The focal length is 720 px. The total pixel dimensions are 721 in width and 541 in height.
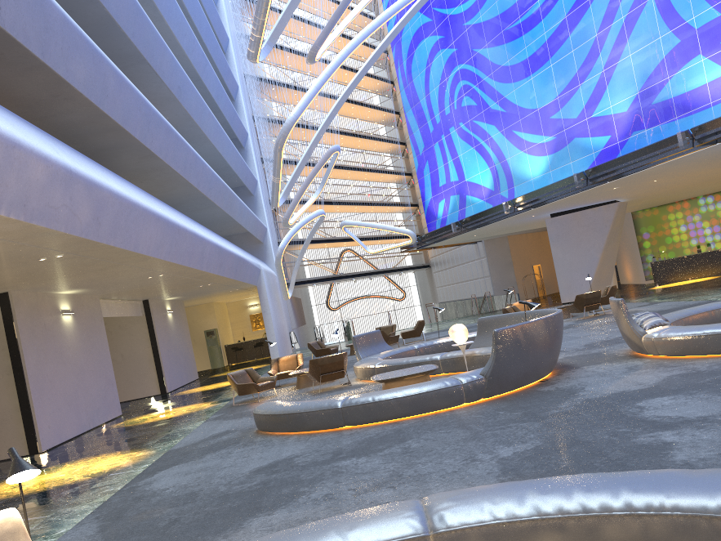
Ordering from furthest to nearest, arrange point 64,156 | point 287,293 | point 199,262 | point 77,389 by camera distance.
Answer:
point 287,293 → point 199,262 → point 77,389 → point 64,156

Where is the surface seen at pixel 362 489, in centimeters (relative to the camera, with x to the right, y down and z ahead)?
(2, 205, 672)

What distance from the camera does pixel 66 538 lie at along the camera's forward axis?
277 inches

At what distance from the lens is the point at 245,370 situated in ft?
56.8

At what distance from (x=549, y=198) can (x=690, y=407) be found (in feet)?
67.0

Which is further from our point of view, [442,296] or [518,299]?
[442,296]

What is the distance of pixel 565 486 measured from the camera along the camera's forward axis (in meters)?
4.17

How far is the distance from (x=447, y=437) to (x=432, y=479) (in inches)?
69.7

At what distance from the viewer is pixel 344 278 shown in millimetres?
48954

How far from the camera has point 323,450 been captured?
9.00 meters

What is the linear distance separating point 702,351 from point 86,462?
998 centimetres

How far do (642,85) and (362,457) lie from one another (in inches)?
791

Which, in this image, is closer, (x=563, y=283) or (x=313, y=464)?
(x=313, y=464)

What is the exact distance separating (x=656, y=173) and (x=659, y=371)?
17291 millimetres

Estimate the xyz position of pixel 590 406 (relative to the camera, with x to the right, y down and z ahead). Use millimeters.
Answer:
(2711, 1602, 8490)

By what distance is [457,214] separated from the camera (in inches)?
1480

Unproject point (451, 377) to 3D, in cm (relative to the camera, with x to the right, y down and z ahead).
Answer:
(133, 157, 1050)

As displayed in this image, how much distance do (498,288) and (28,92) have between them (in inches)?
1412

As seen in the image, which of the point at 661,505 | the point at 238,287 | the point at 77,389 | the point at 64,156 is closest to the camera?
the point at 661,505

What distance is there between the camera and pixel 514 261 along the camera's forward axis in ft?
151

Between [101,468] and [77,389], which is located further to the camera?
[77,389]

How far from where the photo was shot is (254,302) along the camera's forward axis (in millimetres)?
42655

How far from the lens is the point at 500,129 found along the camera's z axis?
107 ft
